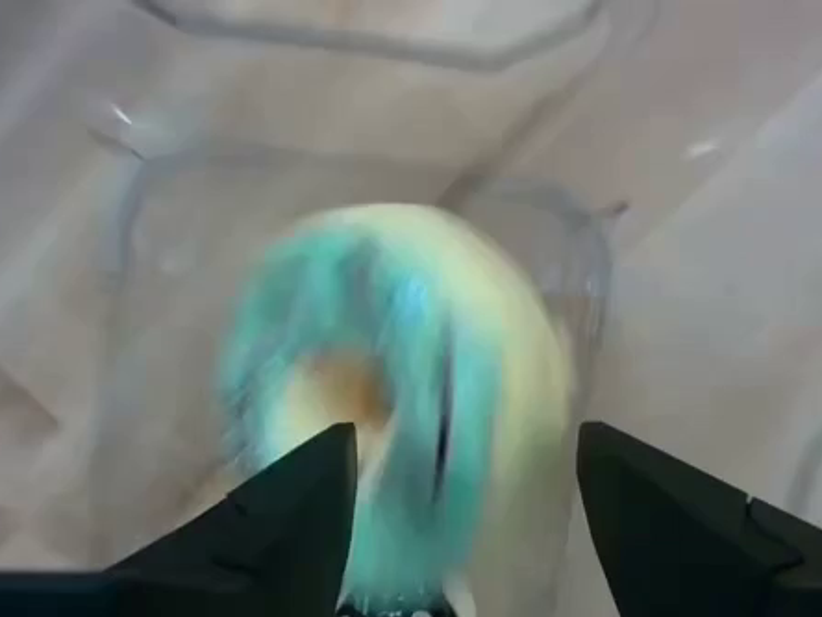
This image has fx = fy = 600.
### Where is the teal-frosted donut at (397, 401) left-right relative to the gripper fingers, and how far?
left: 1.5 cm

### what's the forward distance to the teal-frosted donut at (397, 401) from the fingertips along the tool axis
3.9 cm

